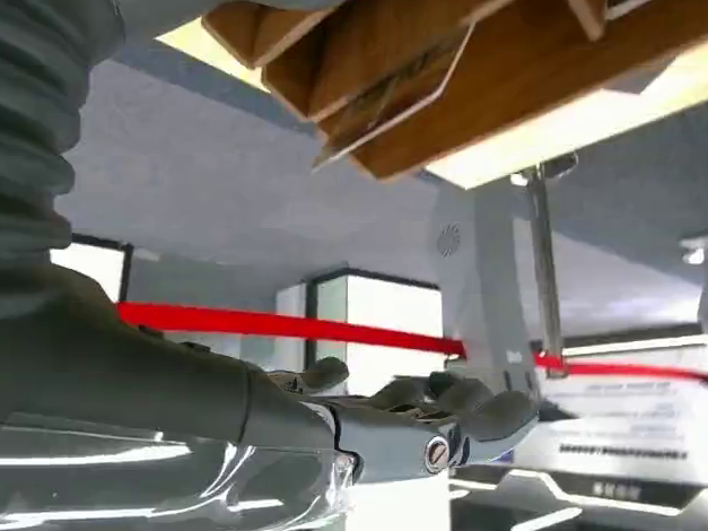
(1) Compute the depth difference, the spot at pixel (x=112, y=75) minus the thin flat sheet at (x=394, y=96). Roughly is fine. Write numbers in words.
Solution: one hundred forty-two centimetres
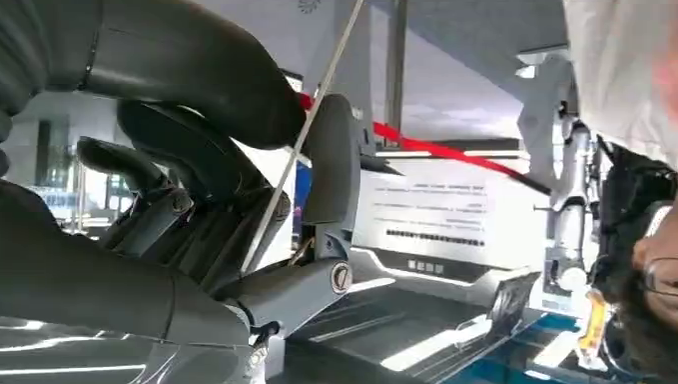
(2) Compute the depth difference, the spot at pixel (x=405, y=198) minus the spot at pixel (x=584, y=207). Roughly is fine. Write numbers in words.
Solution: six hundred sixty-eight centimetres
